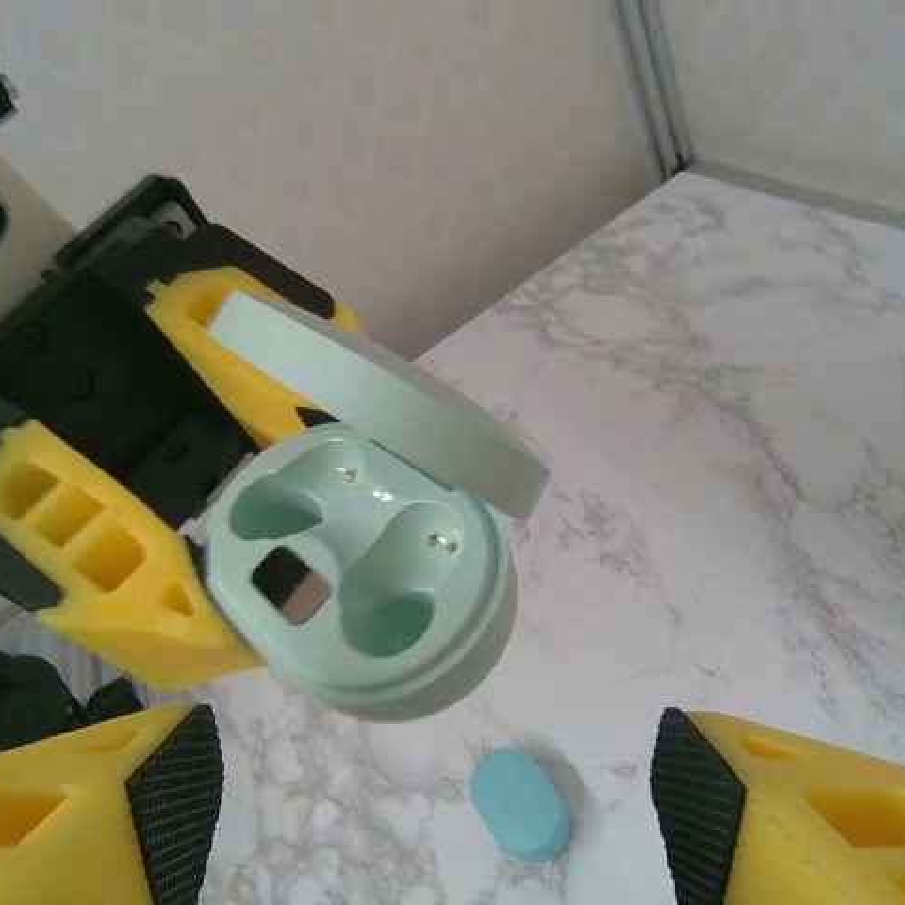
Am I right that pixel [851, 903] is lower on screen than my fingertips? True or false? true
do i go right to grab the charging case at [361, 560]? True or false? false
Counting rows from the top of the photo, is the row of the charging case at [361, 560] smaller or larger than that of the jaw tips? smaller
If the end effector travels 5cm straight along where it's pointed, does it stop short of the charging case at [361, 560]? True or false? false
